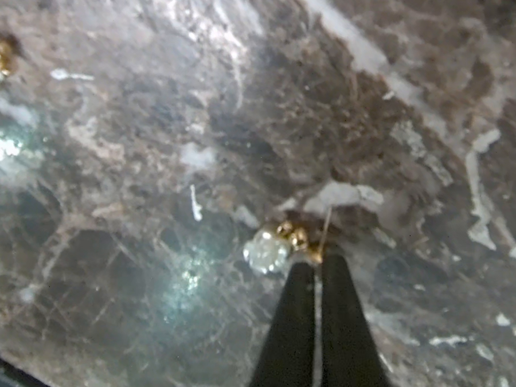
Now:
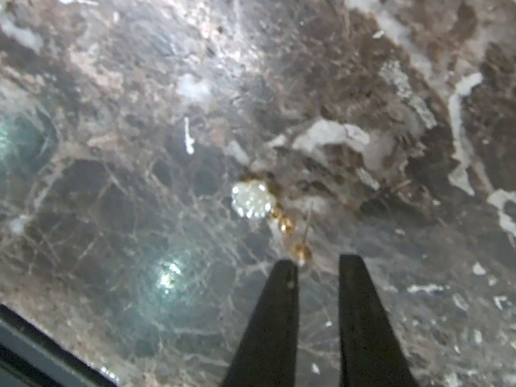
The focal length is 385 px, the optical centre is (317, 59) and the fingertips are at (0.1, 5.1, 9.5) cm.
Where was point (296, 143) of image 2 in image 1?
[307, 205]
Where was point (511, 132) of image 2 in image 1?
out of view
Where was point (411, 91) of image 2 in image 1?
[425, 150]
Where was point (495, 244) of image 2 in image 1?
out of view
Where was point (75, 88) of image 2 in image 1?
[76, 161]
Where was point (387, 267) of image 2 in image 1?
[407, 321]
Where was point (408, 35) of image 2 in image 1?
[420, 95]
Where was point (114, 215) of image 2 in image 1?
[124, 281]
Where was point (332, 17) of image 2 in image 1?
[338, 80]
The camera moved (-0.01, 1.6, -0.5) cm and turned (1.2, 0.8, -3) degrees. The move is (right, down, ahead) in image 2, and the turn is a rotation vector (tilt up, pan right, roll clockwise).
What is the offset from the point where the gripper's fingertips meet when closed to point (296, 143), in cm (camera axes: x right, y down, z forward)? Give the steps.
Match in image 1: (307, 205)
Lens distortion: small
Corrected for the turn = (307, 205) rotated by (-1.2, -0.8, 3) degrees = (294, 214)
Parallax in y = 214 − 143 = 71 px
Pixels from centre = 214 − 59 = 155 px
Depth = (focal length × move down − pixels from centre × move ahead) / parallax = (385 × 1.6 − 155 × (-0.5)) / 71 = (616 − (-77.5)) / 71 = 693.5 / 71 = 9.8 cm
Right of the camera = (x − centre x) × depth / focal length = (296 − 317) × 9.8 / 385 = -0.5 cm
Down from the camera = (y − centre y) × depth / focal length = (143 − 59) × 9.8 / 385 = 2.1 cm
Offset = (right, down, depth) − fingertips = (-0.5, 2.1, 9.8) − (0.1, 5.1, 9.5) = (-0.6, -3.0, 0.3) cm
Would the fingertips close on that exact spot? no
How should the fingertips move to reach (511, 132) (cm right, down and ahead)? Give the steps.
Match in image 1: out of view, so can't triangulate
Estimated depth ≈ 9.8 cm
Right of the camera ≈ 4.9 cm
Down from the camera ≈ 1.7 cm
Offset = (right, down, depth) − fingertips = (4.9, 1.7, 9.8) − (0.1, 5.1, 9.5) = (4.8, -3.4, 0.3) cm
Would the fingertips close on that exact spot? no
